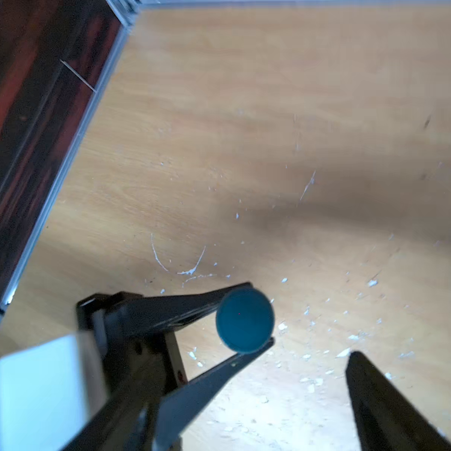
Operator: Fingertips to the blue lid: how far, in millimetres?
Robot: 39 mm
